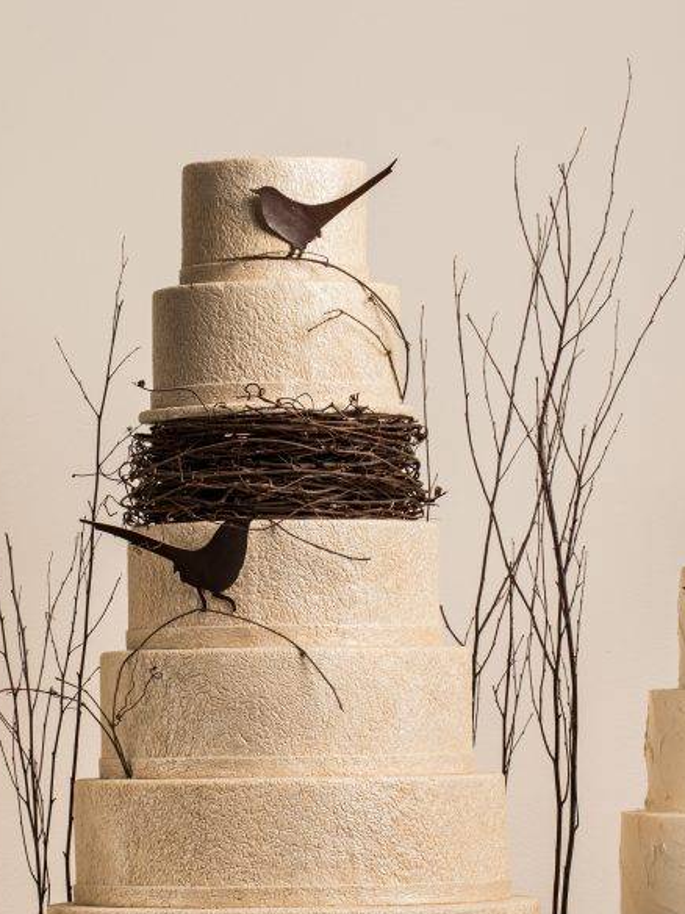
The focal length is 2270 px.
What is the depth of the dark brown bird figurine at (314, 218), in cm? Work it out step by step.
Edges: (253, 199), (393, 171)
Actual span ≈ 16.8 cm
Span in the image = √((393 − 253)² + (199 − 171)²) = 143 px
Distance from the camera = focal length × actual span / span in the image = 2270 × 16.8 / 143 = 266.7 cm
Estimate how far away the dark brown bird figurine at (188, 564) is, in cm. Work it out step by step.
Edges: (83, 523), (248, 524)
Actual span ≈ 18.9 cm
Span in the image = √((248 − 83)² + (524 − 523)²) = 165 px
Distance from the camera = focal length × actual span / span in the image = 2270 × 18.9 / 165 = 260.0 cm
